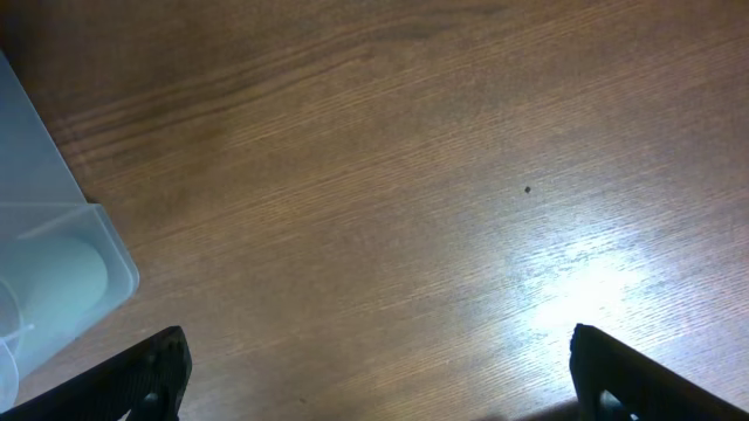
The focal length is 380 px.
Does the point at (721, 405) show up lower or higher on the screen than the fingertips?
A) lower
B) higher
A
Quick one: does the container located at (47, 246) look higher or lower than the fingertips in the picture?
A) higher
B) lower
A
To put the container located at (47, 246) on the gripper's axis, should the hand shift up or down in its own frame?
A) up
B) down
B
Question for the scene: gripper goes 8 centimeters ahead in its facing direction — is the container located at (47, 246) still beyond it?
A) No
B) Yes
B
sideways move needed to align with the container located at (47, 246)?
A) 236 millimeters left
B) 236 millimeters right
A
